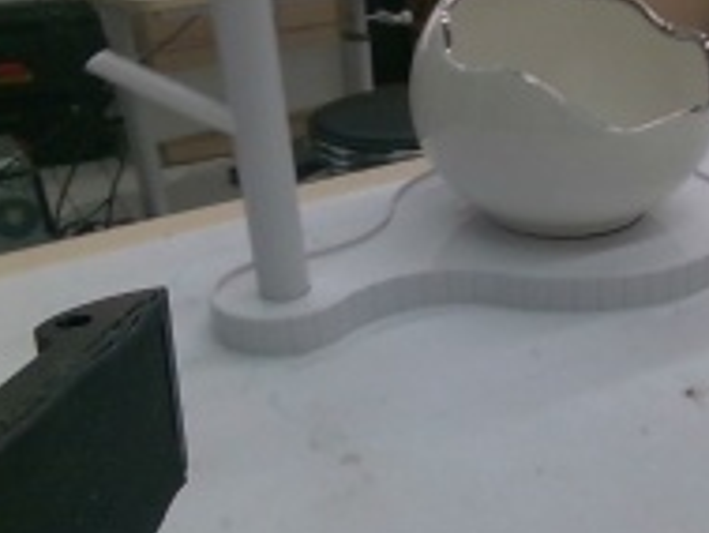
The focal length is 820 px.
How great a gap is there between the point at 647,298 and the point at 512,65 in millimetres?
137

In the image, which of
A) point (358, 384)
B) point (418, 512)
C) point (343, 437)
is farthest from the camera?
point (358, 384)

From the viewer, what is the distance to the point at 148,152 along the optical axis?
5.874 ft

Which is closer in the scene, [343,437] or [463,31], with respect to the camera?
[343,437]

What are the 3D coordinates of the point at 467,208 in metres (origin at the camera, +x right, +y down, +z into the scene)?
(0.055, -0.028, 0.390)

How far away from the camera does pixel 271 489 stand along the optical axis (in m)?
0.241

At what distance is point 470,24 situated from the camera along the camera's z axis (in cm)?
36.4

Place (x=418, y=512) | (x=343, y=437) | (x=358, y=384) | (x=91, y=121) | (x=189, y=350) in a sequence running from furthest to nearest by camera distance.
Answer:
(x=91, y=121), (x=189, y=350), (x=358, y=384), (x=343, y=437), (x=418, y=512)

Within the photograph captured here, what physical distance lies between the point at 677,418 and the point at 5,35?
7.893 feet

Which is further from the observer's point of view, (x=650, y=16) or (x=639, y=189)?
(x=650, y=16)

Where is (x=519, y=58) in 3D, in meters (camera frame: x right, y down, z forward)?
(0.080, -0.100, 0.388)

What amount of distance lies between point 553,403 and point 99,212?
200.1 cm

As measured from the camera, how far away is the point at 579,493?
0.224 metres

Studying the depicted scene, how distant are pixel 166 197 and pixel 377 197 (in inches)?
62.78

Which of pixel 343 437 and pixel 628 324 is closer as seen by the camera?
pixel 343 437

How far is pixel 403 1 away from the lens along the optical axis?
6.471 feet

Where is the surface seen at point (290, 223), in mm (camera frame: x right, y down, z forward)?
(-23, -16, 311)

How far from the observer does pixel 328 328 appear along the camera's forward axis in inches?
12.37

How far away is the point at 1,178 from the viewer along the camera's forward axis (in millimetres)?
1576

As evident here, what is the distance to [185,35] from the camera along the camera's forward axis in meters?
2.341

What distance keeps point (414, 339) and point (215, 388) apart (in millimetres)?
75

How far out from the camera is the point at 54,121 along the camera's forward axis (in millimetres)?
2430

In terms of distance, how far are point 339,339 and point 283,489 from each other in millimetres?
85
